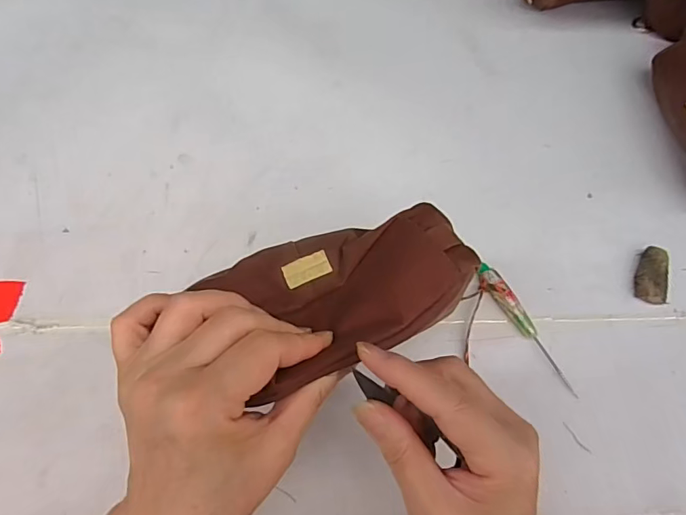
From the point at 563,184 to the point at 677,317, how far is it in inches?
5.80

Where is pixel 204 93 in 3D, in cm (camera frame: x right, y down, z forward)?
(-13.7, -16.3, 47.6)

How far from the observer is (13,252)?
37.8 centimetres

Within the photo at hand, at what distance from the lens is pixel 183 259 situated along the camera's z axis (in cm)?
38.4

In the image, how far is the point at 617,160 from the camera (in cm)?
46.0

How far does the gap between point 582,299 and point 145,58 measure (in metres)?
0.476

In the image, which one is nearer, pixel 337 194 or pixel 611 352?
pixel 611 352

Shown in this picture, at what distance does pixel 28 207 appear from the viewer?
398 millimetres

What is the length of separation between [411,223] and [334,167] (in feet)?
0.652

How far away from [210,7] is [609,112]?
44.7 centimetres

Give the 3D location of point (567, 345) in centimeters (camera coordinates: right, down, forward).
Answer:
(17.0, 6.7, 36.5)

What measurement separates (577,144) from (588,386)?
247mm

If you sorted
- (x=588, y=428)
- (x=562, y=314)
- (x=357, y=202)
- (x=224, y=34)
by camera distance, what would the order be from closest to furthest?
(x=588, y=428)
(x=562, y=314)
(x=357, y=202)
(x=224, y=34)

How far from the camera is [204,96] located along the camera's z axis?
0.473 meters

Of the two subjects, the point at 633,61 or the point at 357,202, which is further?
the point at 633,61

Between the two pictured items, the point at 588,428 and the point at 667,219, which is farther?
the point at 667,219

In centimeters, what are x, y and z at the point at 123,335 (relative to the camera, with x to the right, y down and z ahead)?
(-10.4, 3.7, 22.7)

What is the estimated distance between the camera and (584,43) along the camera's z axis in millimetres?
548

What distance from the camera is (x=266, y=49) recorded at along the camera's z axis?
0.513 m

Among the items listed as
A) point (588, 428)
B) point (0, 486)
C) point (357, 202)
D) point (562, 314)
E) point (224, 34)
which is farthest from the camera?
point (224, 34)

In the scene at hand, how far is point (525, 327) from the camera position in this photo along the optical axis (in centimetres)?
36.5

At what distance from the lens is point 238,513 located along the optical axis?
8.34 inches

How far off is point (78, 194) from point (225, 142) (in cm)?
13.3
